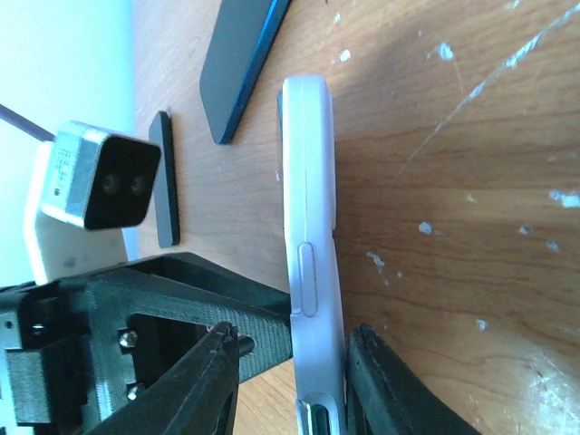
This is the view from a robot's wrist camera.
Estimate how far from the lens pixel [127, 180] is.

16.1 centimetres

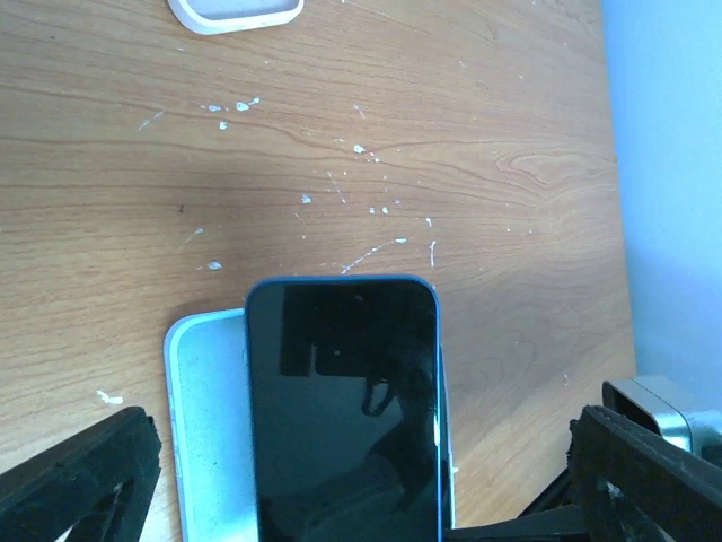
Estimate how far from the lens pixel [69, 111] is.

17.7 centimetres

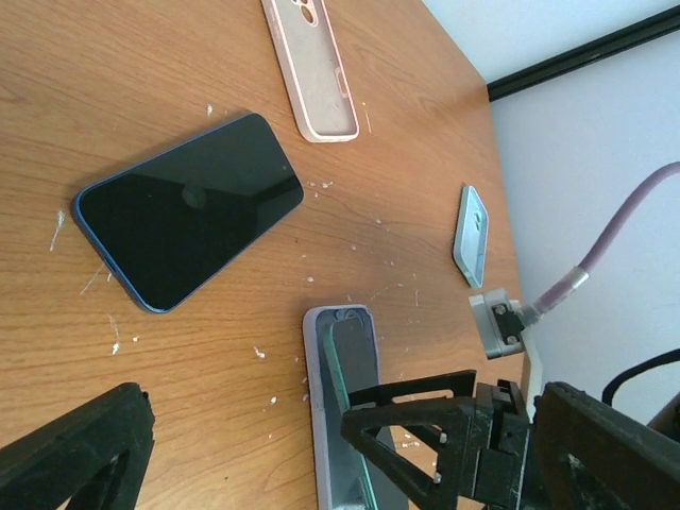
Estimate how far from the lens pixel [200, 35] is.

26.9 centimetres

